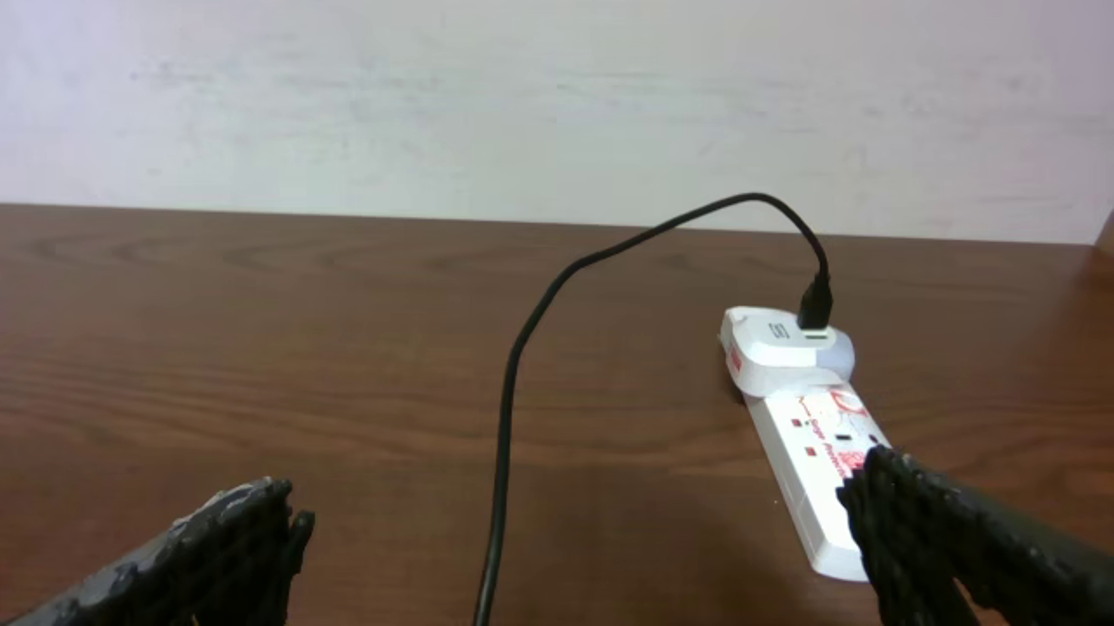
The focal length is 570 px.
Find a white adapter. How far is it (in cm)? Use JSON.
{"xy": [791, 364], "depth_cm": 32.8}
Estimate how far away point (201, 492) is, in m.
0.300
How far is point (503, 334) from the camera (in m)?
0.437
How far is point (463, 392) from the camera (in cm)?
37.8
